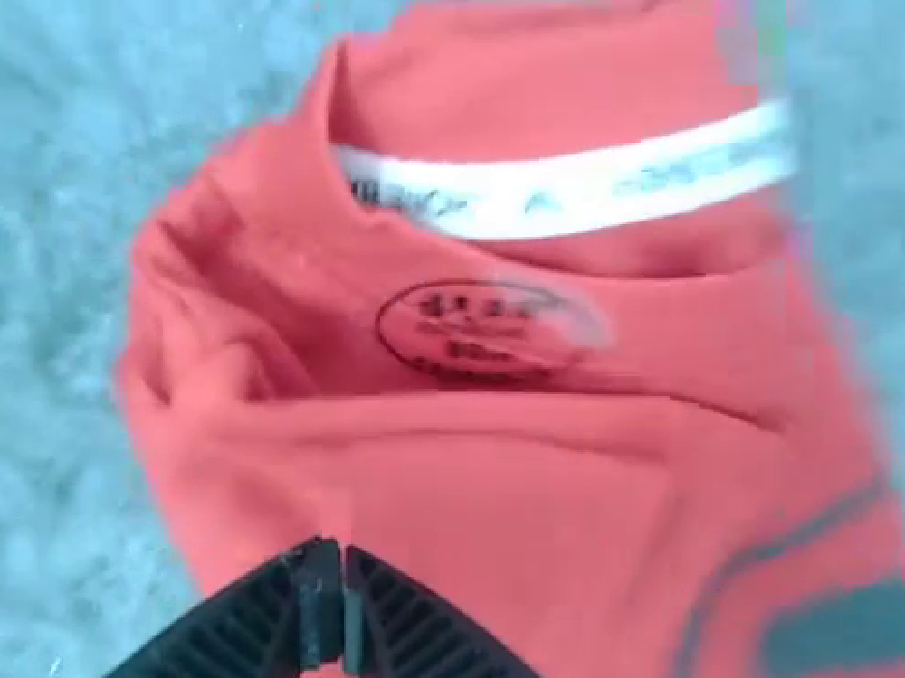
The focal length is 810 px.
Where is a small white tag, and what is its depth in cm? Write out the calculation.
Pixel: (715, 161)
Endpoints: (358, 200), (794, 156)
Apparent span = √((794 − 358)² + (200 − 156)²) = 438 px
True span ≈ 7.2 cm
Depth = focal length × true span ÷ apparent span = 810 × 7.2 ÷ 438 = 13.3 cm
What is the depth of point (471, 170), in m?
0.131
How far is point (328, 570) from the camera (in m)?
0.125
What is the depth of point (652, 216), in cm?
13.2
